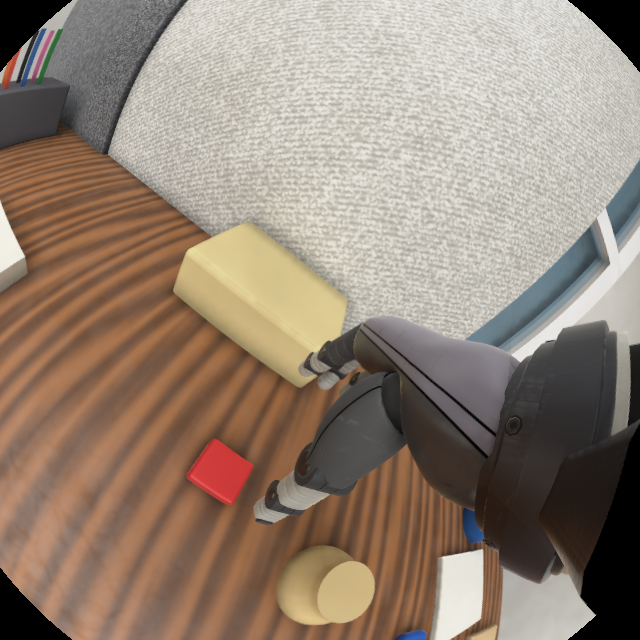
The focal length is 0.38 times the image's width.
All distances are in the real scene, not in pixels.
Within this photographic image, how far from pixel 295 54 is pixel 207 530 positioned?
28.76 inches

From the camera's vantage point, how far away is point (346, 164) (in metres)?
0.371

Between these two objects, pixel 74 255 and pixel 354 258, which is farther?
pixel 354 258

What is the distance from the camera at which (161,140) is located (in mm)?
379

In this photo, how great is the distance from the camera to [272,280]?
1.270ft

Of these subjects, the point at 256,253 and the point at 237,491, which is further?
the point at 256,253

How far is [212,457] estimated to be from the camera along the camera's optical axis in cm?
22.3

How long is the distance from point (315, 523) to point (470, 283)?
511 mm

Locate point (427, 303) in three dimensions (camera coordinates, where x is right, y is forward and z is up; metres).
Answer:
(0.228, 0.483, 0.035)

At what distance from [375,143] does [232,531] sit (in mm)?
601

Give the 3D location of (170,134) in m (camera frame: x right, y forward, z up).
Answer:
(-0.344, 0.371, 0.427)

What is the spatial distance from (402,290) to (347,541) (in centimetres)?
46.9

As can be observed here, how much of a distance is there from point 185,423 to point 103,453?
0.371ft

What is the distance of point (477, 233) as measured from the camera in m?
0.379

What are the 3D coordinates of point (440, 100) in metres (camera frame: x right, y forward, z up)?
(0.209, 0.262, 0.380)

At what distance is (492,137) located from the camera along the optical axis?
27.1 centimetres

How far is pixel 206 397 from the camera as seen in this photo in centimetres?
28.9

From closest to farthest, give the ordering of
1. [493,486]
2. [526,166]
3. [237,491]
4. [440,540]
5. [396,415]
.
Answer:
[493,486] → [396,415] → [237,491] → [526,166] → [440,540]

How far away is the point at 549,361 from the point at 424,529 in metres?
0.554

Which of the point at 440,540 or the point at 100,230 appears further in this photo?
the point at 440,540

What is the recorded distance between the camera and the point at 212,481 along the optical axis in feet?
0.671

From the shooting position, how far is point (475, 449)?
3.9 centimetres

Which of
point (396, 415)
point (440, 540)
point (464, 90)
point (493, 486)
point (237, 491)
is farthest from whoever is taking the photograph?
point (440, 540)
